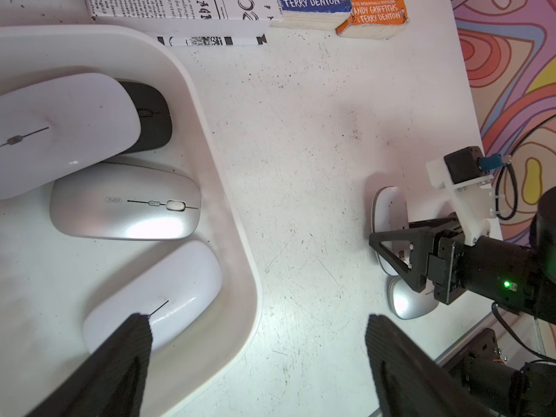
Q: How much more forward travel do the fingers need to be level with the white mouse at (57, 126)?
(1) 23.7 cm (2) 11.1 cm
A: 2
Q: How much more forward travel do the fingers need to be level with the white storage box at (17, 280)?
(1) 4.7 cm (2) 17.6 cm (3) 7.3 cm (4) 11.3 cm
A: 3
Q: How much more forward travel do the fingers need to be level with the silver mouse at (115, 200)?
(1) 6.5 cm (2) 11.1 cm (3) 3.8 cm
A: 2
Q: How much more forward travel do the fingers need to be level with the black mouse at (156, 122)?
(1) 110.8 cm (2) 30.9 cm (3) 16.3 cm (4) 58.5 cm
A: 3
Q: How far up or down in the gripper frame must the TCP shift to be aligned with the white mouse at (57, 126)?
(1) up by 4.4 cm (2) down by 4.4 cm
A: 1
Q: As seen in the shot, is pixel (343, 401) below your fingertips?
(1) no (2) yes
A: 2
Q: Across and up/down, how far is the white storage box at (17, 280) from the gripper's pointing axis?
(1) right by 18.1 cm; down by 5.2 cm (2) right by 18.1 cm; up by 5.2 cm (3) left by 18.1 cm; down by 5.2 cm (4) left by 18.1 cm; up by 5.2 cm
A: 3
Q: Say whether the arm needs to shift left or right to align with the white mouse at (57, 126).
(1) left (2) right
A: 1
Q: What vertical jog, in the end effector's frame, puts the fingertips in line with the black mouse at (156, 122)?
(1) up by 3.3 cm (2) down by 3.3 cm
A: 1
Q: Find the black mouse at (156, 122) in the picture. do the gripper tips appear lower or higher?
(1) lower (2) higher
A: 1
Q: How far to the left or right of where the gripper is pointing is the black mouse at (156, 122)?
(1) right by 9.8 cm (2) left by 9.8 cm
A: 2
